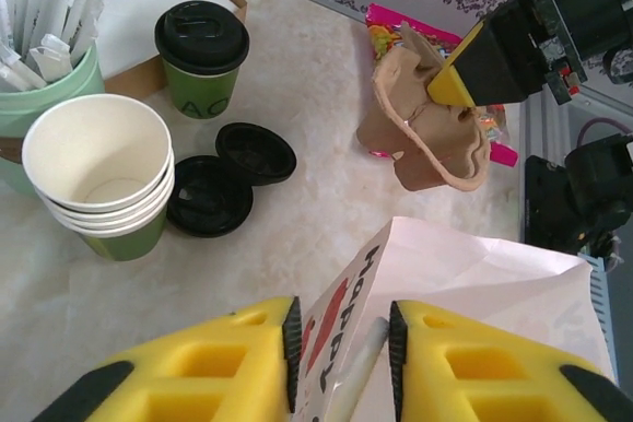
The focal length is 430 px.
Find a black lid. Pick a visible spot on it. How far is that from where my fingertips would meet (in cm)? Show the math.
Where the fingertips would meet: pixel (346, 320), depth ~ 9.4 cm
Black lid: pixel (202, 38), depth ~ 40.2 cm
Ahead = object depth - fingertip depth = 40.2 - 9.4 = 30.8 cm
Right of the fingertips ~ -13.2 cm
Down from the fingertips ~ -15.1 cm
Distance = sqrt(ahead**2 + right**2 + down**2) = sqrt(30.8**2 + (-13.2)**2 + (-15.1)**2) = 36.8 cm
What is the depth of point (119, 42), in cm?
46.7
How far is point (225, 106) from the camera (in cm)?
49.2
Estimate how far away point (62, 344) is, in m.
0.351
